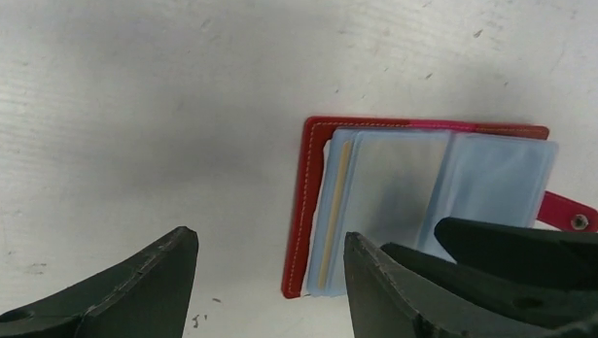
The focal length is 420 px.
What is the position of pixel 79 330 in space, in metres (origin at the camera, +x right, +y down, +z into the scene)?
(-0.035, 0.026, 0.064)

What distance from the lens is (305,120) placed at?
0.203 m

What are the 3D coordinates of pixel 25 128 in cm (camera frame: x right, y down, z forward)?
(-10.5, -1.6, 15.7)

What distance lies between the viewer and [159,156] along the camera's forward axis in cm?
18.2

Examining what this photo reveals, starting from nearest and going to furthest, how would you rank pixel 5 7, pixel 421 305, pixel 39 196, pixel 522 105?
pixel 421 305 → pixel 5 7 → pixel 39 196 → pixel 522 105

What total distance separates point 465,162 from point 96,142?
0.189 m

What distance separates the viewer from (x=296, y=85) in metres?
0.195

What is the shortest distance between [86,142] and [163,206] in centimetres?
4.4

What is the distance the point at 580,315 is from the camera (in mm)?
123

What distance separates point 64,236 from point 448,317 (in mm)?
165

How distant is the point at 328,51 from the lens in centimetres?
19.5

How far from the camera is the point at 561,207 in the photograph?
11.12 inches

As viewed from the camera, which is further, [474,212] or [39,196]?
[474,212]

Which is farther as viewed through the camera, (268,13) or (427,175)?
(427,175)

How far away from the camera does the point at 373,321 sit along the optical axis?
0.098 m

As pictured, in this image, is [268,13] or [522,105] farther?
[522,105]

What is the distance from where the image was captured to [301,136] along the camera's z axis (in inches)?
8.07

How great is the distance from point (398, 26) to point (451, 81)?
4.6 centimetres

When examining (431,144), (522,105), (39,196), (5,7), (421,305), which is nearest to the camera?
(421,305)

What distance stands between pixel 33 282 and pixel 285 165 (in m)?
0.126

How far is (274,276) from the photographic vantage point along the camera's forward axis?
23.0 centimetres

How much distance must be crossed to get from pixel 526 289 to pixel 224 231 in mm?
132

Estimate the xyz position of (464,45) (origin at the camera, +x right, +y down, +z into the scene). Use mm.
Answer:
(85, -64, 223)
